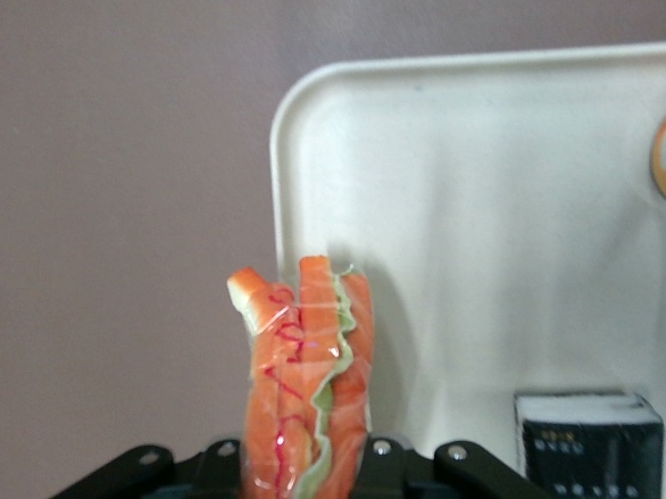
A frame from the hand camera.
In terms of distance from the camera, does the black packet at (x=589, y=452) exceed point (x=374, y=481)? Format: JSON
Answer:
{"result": true}
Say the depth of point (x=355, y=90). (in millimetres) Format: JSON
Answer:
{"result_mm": 188}
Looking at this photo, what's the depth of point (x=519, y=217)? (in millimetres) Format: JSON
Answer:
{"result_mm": 182}
